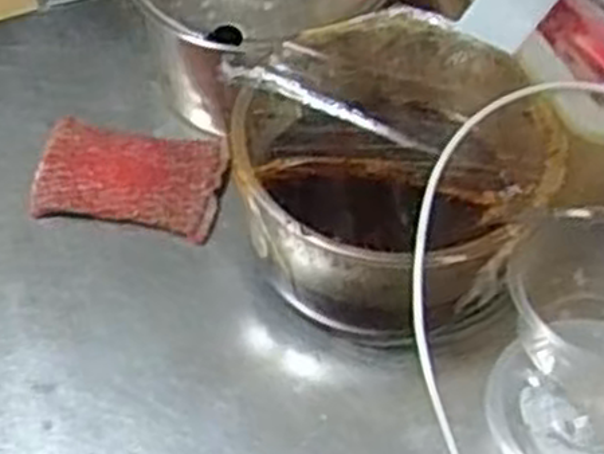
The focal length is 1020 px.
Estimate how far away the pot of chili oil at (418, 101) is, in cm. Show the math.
Edge pixels: (230, 161), (567, 161)
Actual size ≈ 19.2 cm
Apparent size = 567 - 230 = 337 px
Depth = focal length × actual size / apparent size = 1020 × 19.2 / 337 = 58.1 cm
